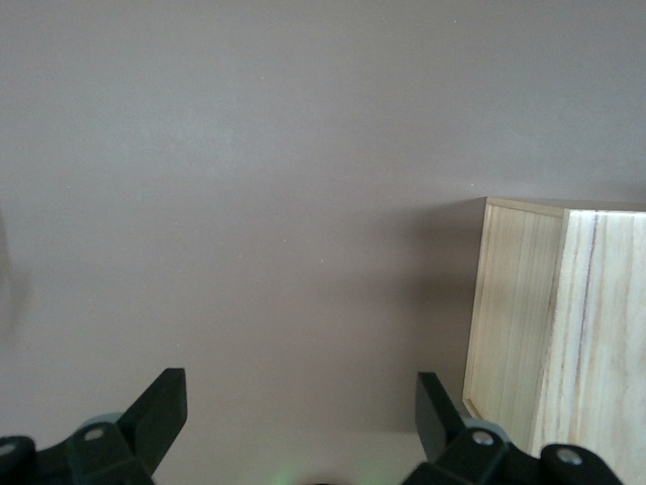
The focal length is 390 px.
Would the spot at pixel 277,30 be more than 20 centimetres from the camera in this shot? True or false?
true
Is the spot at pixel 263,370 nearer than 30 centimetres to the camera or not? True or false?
false
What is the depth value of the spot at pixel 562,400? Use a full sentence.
Measured from the camera, the spot at pixel 562,400 is 43.4 centimetres away.
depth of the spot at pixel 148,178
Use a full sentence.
The depth of the spot at pixel 148,178 is 60.2 centimetres.
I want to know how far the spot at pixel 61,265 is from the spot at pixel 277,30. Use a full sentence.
Going straight from the spot at pixel 61,265 to the spot at pixel 277,30 covers 49.9 centimetres.
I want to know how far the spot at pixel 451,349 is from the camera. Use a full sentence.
From where the picture was taken, the spot at pixel 451,349 is about 65.0 centimetres away.
